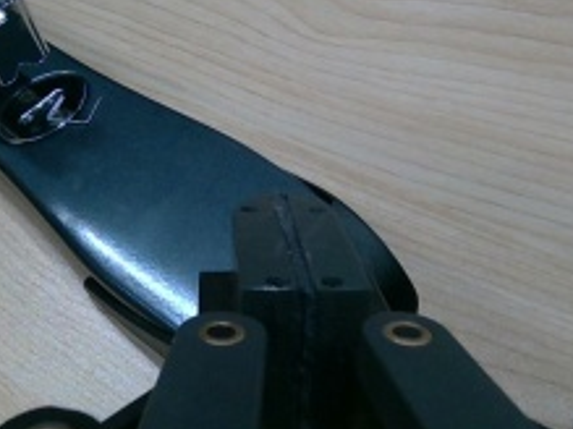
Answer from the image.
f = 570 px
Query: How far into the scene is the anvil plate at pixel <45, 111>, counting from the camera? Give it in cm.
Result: 16 centimeters.
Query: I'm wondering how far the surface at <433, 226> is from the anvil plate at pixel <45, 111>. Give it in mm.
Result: 109 millimeters.
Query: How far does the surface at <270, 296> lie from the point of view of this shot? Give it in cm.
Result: 8 centimeters.
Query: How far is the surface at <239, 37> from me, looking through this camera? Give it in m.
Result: 0.19 meters.
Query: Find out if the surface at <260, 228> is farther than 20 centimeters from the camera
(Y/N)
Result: N.
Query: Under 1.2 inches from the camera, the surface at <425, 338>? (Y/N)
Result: N.
